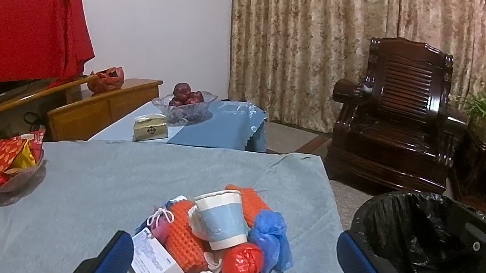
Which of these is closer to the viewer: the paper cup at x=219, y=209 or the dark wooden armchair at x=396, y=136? the paper cup
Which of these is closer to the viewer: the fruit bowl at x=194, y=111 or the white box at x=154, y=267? the white box
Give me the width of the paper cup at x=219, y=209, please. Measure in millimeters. ~58 millimeters
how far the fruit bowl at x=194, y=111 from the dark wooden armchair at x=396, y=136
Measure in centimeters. ~118 centimeters
